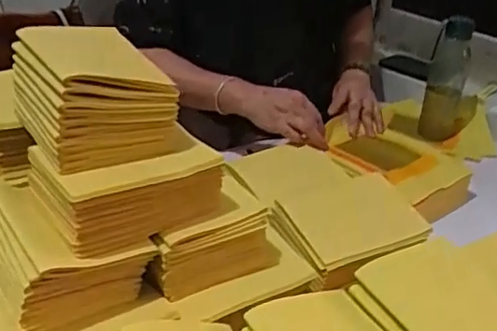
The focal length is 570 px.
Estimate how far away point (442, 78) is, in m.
1.047
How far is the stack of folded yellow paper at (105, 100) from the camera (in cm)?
57.5
